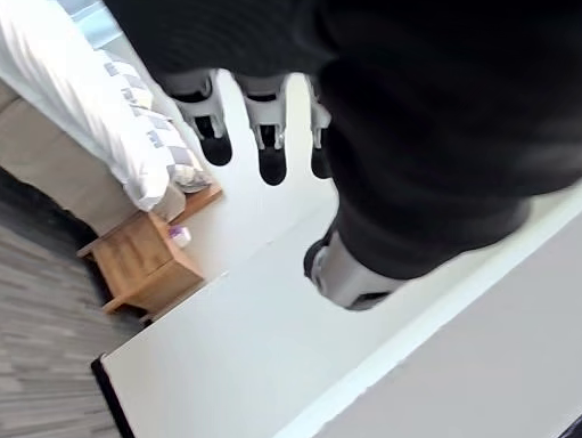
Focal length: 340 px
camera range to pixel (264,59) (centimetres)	6.6
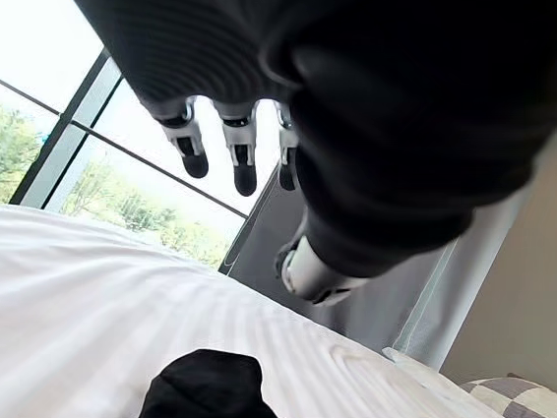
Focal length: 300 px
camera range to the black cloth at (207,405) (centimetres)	17.8
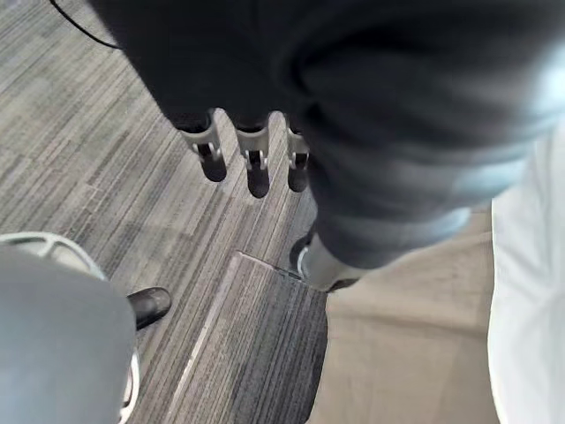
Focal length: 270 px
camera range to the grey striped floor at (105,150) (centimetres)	56.8
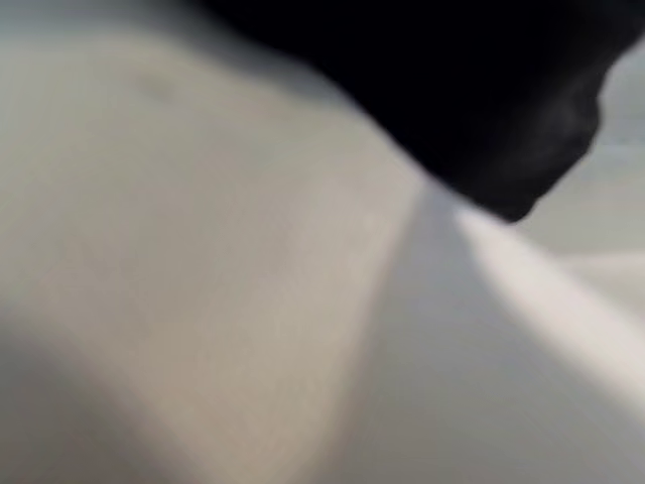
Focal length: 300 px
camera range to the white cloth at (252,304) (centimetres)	5.7
